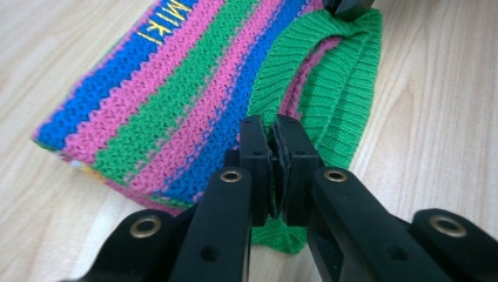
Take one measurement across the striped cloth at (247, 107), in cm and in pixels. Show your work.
Actual size ≈ 14.6 cm
Endpoints: (59, 107), (369, 107)
Apparent size = 369 − 59 = 310 px
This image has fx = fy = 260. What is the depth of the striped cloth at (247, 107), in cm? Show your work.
Distance = focal length × actual size / apparent size = 260 × 14.6 / 310 = 12.2 cm
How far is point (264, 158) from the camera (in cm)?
7.8
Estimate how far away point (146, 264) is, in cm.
4.9
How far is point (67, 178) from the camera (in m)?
0.128
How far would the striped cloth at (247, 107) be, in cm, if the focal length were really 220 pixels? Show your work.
Distance = focal length × actual size / apparent size = 220 × 14.6 / 310 = 10.4 cm
